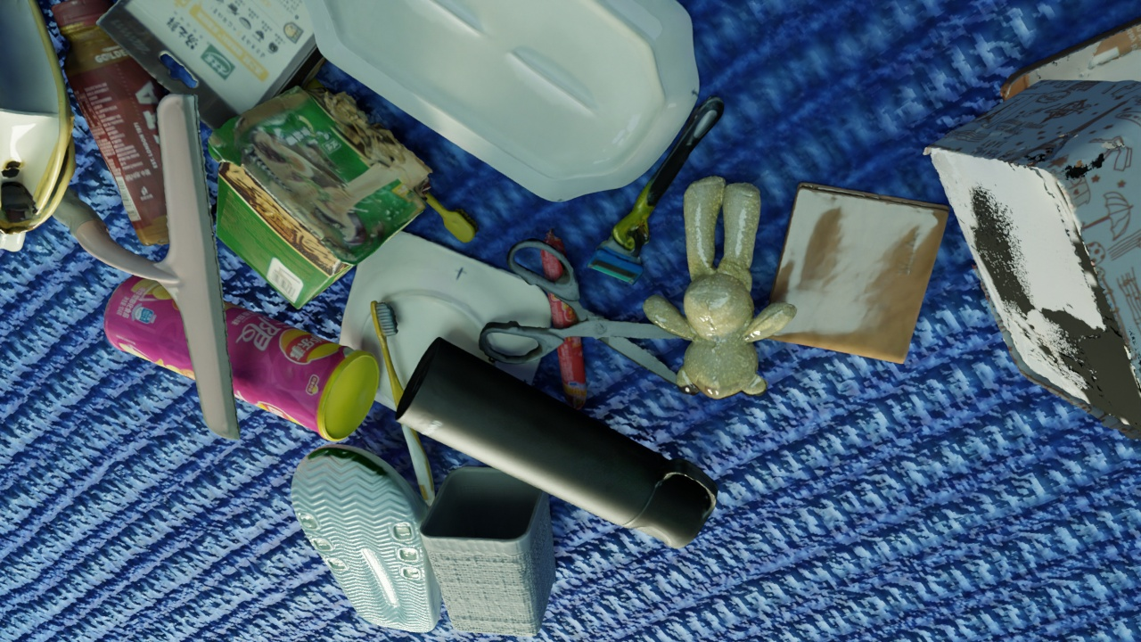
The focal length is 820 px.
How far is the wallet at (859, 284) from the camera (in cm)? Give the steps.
Opposite edges: (870, 193), (841, 352)
Physical span parallel to the image plane ≈ 11.1 cm
Span in pixels = sqrt((870 - 841)^2 + (352 - 193)^2) = 162 px
Depth = focal length * physical span / span in pixels = 820 * 11.1 / 162 = 56.2 cm
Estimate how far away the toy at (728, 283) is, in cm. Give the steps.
Opposite edges: (720, 176), (720, 399)
Physical span parallel to the image plane ≈ 15.4 cm
Span in pixels = 399 - 176 = 223 px
Depth = focal length * physical span / span in pixels = 820 * 15.4 / 223 = 56.6 cm
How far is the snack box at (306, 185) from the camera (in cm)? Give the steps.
Opposite edges: (228, 120), (372, 253)
Physical span parallel to the image plane ≈ 13.5 cm
Span in pixels = sqrt((372 - 228)^2 + (253 - 120)^2) = 196 px
Depth = focal length * physical span / span in pixels = 820 * 13.5 / 196 = 56.5 cm
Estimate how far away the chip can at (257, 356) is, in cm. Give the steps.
Opposite edges: (106, 309), (373, 404)
Physical span parallel to the image plane ≈ 22.2 cm
Span in pixels = sqrt((373 - 106)^2 + (404 - 309)^2) = 283 px
Depth = focal length * physical span / span in pixels = 820 * 22.2 / 283 = 64.3 cm
